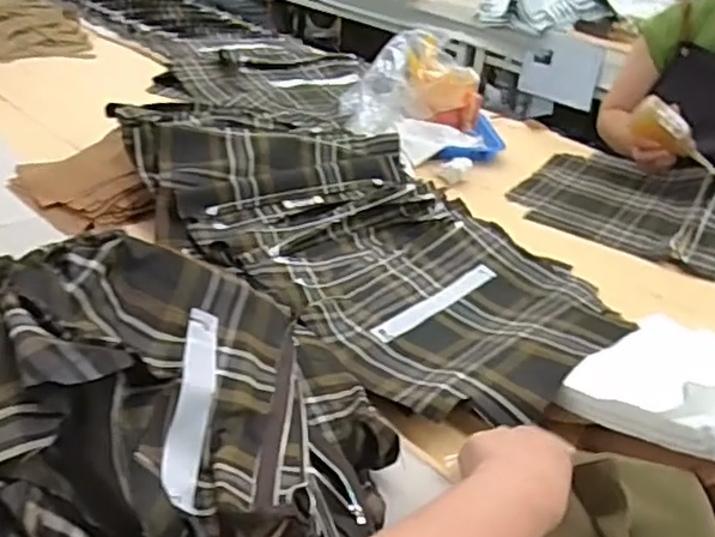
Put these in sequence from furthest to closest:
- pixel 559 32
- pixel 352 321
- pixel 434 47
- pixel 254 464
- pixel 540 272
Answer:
pixel 559 32 → pixel 434 47 → pixel 540 272 → pixel 352 321 → pixel 254 464

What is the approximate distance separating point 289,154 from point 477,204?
0.301 meters

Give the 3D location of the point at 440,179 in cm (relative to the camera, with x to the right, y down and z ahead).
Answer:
(13.7, -14.8, 118.1)

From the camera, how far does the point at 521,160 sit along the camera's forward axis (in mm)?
1286

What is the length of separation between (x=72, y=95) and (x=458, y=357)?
99.7 cm

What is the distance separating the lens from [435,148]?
1.244 metres

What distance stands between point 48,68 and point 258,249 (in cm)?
90.8

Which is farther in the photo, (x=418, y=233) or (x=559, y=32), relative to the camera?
(x=559, y=32)

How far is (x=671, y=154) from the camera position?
1190 millimetres

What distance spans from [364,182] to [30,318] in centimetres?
70.1

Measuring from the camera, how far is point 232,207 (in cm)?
96.6

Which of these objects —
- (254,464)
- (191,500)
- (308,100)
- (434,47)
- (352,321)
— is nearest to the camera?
(191,500)

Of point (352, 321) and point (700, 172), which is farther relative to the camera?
point (700, 172)

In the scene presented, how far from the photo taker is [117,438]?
0.373 meters

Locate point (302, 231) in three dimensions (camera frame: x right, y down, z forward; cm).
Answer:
(-7.2, -4.8, 93.3)

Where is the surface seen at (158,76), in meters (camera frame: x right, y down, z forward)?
(-0.409, -0.396, 1.476)

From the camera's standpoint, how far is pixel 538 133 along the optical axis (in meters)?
1.371

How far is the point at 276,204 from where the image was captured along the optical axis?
3.296 feet

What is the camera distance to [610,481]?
1.755 feet

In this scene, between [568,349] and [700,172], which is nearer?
[568,349]

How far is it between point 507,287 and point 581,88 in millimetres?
1811

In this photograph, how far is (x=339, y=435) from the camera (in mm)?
577

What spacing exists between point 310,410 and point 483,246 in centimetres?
41.4
